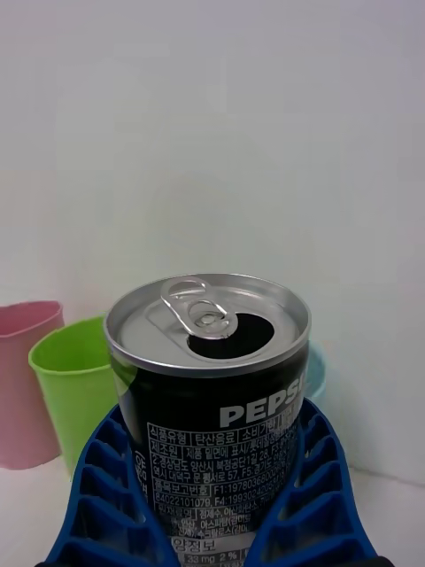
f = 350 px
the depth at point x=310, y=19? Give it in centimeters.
It's about 34.8cm away.

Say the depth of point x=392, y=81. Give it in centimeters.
Roughly 33.2cm.

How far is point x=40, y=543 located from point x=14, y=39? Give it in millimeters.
Roughly 706mm.

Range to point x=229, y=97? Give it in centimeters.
Around 40.8cm.

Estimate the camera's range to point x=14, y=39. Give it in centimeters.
Looks like 53.0cm.

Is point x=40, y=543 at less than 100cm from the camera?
yes

